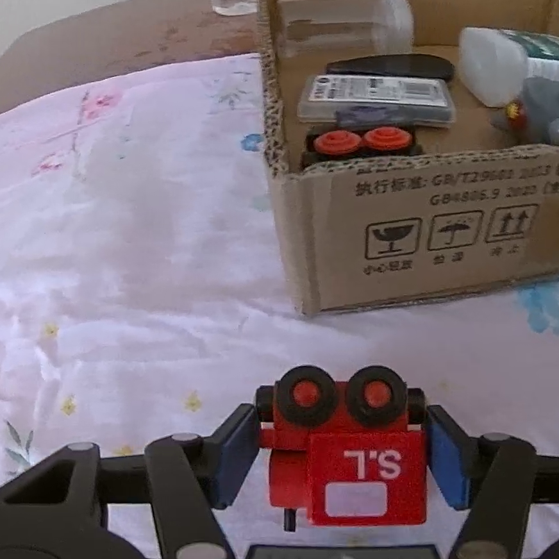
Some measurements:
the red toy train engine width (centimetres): 4
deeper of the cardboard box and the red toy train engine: cardboard box
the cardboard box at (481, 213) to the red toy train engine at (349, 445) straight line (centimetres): 9
